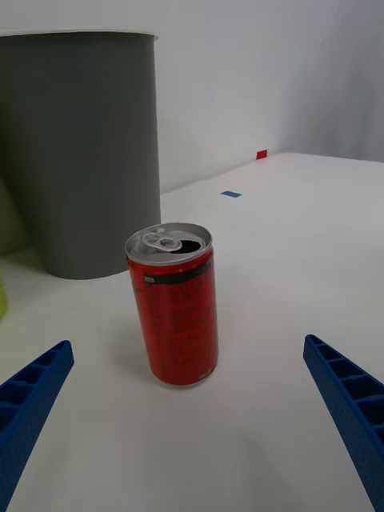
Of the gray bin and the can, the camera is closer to the can.
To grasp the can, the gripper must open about 49 mm.
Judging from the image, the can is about 112 mm long.
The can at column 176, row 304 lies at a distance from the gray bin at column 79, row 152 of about 183 mm.
